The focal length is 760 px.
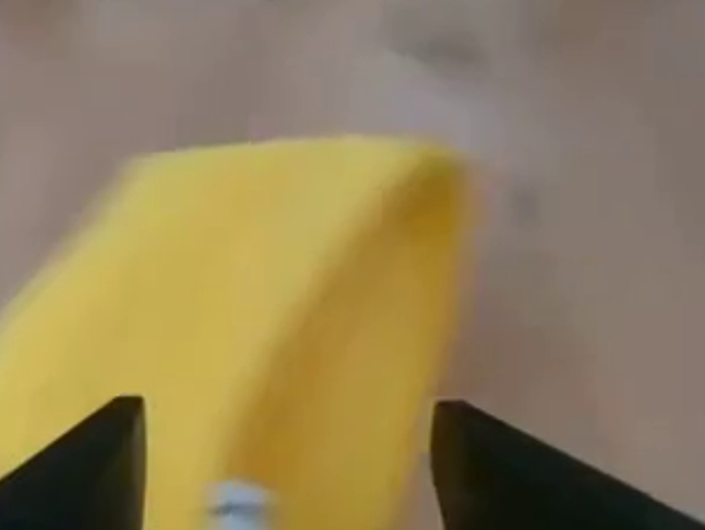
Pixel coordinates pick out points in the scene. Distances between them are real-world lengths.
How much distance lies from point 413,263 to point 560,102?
0.137 m

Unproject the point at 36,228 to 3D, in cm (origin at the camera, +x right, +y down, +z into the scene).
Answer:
(-10.6, -1.3, 24.4)

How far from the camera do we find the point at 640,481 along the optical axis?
19.0 centimetres

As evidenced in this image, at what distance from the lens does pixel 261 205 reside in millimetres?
187

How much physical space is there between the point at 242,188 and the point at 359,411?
63 mm

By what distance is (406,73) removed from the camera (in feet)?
1.022

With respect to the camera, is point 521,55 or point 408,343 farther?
point 521,55

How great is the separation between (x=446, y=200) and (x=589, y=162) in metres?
0.098

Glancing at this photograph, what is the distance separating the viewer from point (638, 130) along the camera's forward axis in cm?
28.8

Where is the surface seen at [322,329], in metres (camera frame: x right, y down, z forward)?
(-0.007, 0.014, 0.168)

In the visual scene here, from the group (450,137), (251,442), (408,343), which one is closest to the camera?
(251,442)

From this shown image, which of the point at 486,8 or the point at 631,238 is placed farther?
the point at 486,8

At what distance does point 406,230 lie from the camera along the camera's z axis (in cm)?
18.9

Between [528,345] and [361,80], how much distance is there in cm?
13.7

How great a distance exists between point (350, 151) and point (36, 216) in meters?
0.121

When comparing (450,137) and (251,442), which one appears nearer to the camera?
(251,442)

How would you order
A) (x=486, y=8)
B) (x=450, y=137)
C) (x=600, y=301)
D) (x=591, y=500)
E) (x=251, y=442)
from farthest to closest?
(x=486, y=8)
(x=450, y=137)
(x=600, y=301)
(x=251, y=442)
(x=591, y=500)

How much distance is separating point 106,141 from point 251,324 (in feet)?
0.484

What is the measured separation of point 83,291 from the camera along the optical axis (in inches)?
7.28

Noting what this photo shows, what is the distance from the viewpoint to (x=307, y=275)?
0.165m

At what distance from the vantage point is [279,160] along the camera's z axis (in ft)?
0.647

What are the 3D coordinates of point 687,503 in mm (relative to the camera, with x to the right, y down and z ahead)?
(76, 55, 187)

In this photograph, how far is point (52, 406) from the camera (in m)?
0.164
